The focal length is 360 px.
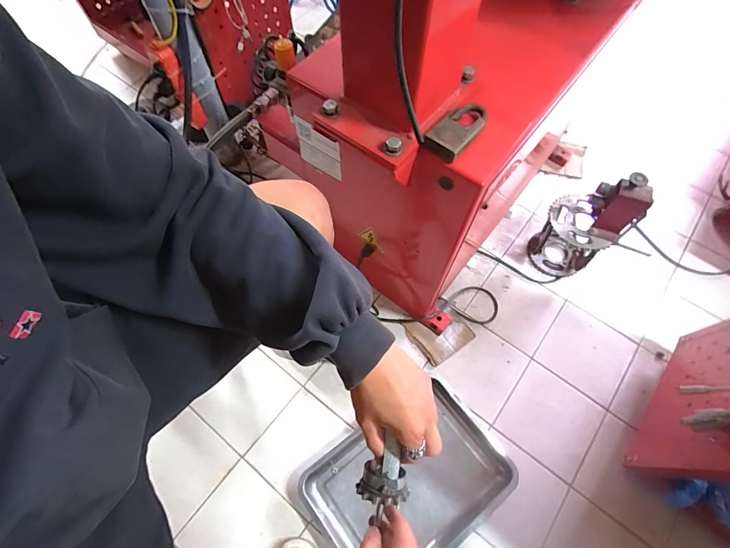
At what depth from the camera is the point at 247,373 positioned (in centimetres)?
88.0

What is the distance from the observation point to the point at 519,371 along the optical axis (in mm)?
905

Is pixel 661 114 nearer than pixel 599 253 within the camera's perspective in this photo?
No

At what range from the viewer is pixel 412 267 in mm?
959

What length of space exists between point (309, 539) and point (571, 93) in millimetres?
1392

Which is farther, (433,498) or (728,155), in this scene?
(728,155)

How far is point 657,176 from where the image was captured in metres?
1.259

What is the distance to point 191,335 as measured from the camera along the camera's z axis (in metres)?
0.433

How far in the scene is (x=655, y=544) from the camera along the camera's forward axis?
762mm

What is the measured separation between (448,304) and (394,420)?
0.660 m

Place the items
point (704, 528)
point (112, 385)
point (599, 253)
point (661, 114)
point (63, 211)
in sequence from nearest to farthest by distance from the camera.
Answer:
1. point (63, 211)
2. point (112, 385)
3. point (704, 528)
4. point (599, 253)
5. point (661, 114)

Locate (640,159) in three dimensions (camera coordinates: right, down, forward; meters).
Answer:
(0.979, -0.404, 1.305)

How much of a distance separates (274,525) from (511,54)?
1.078m

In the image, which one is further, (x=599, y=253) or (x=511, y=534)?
(x=599, y=253)

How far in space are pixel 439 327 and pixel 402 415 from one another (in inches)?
23.70

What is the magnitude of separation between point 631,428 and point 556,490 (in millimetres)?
256

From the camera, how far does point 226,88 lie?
1.234 meters

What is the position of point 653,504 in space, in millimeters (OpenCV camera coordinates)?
(644, 518, 785)

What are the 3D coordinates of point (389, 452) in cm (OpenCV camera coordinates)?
(2.5, 18.9, 37.0)

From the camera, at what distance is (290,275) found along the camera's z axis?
1.119 feet

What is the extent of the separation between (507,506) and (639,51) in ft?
4.024

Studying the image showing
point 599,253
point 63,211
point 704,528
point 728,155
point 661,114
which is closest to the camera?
point 63,211

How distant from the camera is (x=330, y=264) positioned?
1.068ft
